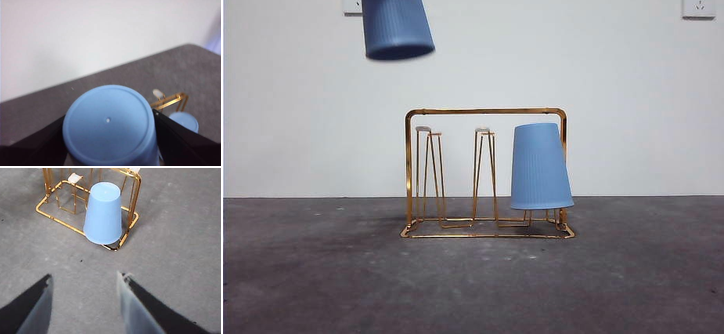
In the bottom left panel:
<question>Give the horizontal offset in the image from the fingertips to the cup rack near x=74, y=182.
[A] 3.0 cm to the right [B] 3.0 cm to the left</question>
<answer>B</answer>
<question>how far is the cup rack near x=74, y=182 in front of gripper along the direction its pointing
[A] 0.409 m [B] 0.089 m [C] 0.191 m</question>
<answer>A</answer>
